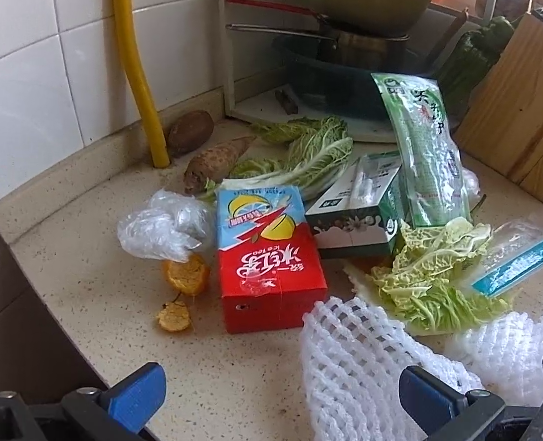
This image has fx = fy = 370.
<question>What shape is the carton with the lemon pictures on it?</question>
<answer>It is a rectangular box shape.</answer>
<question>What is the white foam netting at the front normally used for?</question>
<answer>It is normally used to cushion and protect fruit from bruising.</answer>
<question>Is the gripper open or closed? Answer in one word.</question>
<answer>Open</answer>
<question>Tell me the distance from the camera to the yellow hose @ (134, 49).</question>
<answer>32.5 centimeters.</answer>
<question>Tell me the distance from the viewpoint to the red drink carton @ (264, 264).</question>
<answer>23.6 centimeters.</answer>
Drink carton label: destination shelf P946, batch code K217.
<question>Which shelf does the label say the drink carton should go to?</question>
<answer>The label says it should go to shelf P946.</answer>
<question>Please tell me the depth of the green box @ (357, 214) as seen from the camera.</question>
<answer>23.5 centimeters.</answer>
